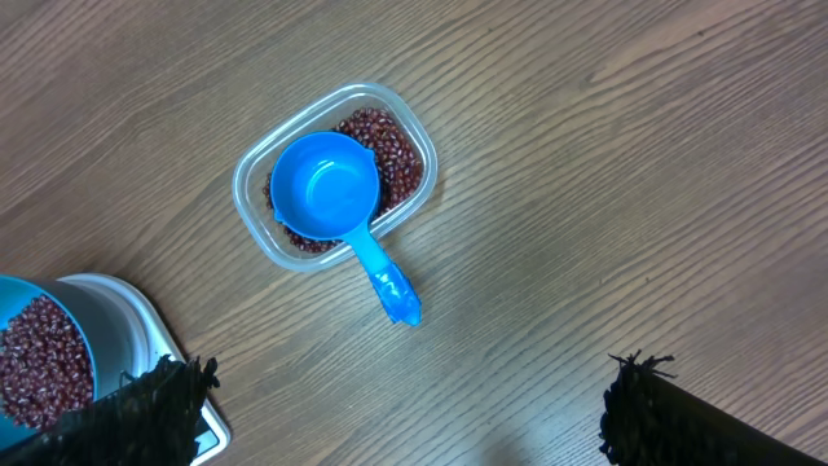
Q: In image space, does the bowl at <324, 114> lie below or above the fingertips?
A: above
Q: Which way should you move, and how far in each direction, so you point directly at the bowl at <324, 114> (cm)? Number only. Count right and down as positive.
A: -7.4, -1.4
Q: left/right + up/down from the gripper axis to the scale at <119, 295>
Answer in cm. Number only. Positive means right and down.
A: -27.7, 14.8
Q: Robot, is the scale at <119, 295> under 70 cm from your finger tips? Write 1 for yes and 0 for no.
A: 1
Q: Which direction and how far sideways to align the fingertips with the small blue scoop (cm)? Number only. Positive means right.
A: -7.7
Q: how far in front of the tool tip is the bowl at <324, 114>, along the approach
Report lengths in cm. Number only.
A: 28.7
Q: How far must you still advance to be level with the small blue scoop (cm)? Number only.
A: 28.9
